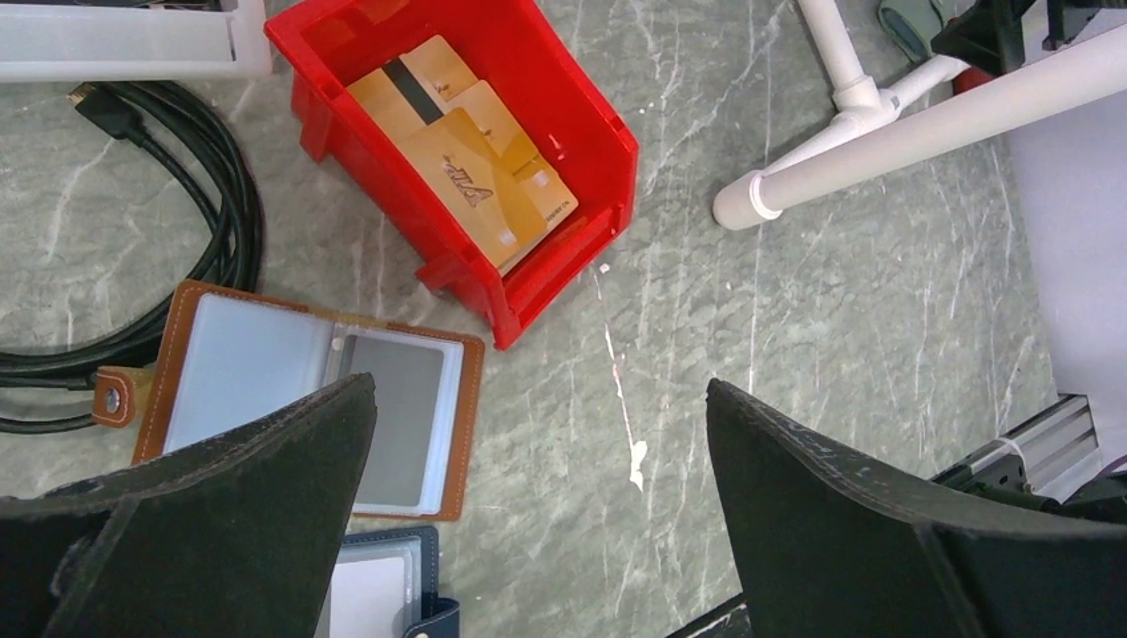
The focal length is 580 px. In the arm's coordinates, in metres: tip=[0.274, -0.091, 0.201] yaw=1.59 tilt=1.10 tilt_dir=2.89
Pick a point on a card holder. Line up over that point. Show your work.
Card holder: pixel (255, 348)
Going straight down, the gripper lands at: (394, 397)
Offset right in the picture ~ -0.069 m
Offset up in the picture ~ 0.021 m
Picture right, in the arm's axes = (cos(yaw), sin(yaw)) = (cos(1.59), sin(1.59)) = (-0.019, 1.000)
Picture up, in the arm's axes = (-sin(yaw), cos(yaw)) = (-1.000, -0.019)
Move = offset right * picture right + offset up * picture up = -0.069 * (-0.019, 1.000) + 0.021 * (-1.000, -0.019) = (-0.020, -0.069) m
Goal = tip + move = (0.274, -0.091) + (-0.020, -0.069) = (0.254, -0.160) m
Length of the move = sqrt((-0.020)**2 + (-0.069)**2) = 0.072 m
Lined up to begin with (within 0.02 m)? 0.072 >= 0.02, so no
